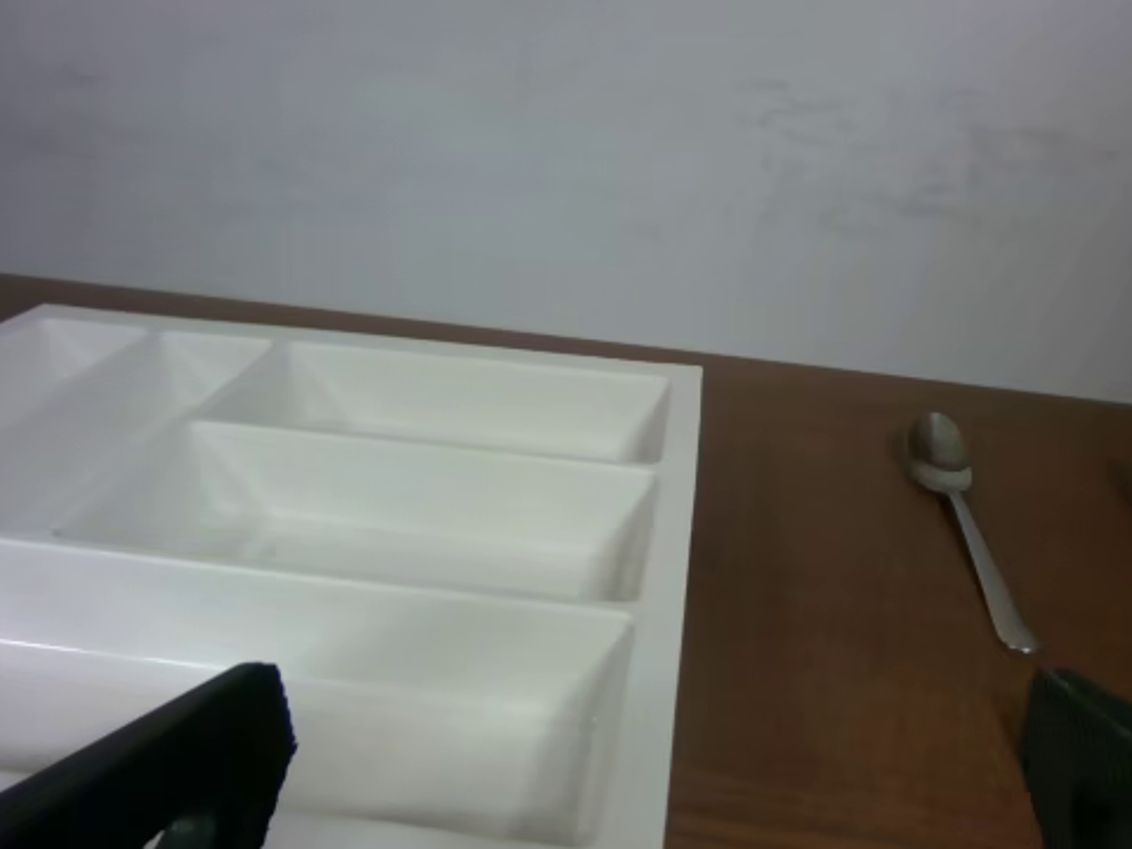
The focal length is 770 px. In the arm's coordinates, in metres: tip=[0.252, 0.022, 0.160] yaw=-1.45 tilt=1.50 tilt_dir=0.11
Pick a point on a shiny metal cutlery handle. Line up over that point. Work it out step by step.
Shiny metal cutlery handle: pixel (1017, 637)
Spot straight below the gripper: below the picture
Gap right in the picture ≈ 0.186 m
Gap up in the picture ≈ 0.199 m
Picture right, in the arm's axes = (cos(yaw), sin(yaw)) = (cos(-1.45), sin(-1.45)) = (0.121, -0.993)
Picture up, in the arm's axes = (-sin(yaw), cos(yaw)) = (0.993, 0.121)
Move = gap right × picture right + gap up × picture up = 0.186 × (0.121, -0.993) + 0.199 × (0.993, 0.121) = (0.220, -0.161) m
Target = tip + move = (0.252, 0.022) + (0.220, -0.161) = (0.472, -0.139) m
Length of the move = √(0.220² + (-0.161)²) = 0.273 m
Lined up to begin with (within 0.02 m)? 0.273 ≥ 0.02, so no
